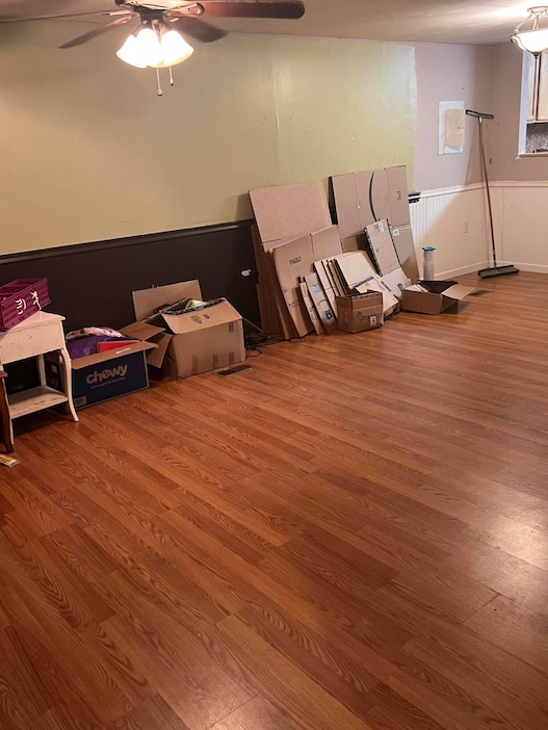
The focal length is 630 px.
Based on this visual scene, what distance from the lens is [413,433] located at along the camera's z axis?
129 inches

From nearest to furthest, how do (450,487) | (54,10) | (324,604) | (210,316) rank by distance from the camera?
(324,604) < (450,487) < (54,10) < (210,316)

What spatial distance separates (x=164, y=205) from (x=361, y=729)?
3.61 metres

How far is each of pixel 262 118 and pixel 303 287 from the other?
136 centimetres

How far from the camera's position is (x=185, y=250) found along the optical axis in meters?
4.62

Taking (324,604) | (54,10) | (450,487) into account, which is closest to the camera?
(324,604)

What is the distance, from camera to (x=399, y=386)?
389cm

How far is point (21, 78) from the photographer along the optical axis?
364 centimetres

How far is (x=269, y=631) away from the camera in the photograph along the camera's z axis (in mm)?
2015

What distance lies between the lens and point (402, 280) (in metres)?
5.74

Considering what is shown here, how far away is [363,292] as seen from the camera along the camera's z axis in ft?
16.9

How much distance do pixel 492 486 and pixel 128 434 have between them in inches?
74.2

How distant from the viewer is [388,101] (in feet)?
18.6

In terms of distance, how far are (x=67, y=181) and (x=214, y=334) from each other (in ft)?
4.54

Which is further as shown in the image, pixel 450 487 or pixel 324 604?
pixel 450 487

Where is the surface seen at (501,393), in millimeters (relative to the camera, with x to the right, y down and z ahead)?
(1323, 163, 3712)

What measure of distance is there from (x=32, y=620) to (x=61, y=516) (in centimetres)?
64

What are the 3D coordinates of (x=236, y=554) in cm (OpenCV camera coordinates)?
(-14, 71, 239)

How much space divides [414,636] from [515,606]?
14.0 inches

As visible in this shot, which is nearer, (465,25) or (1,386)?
(1,386)

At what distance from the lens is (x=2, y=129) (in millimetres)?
3633

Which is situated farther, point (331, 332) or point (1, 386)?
point (331, 332)

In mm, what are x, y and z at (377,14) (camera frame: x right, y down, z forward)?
(699, -2358, 4142)
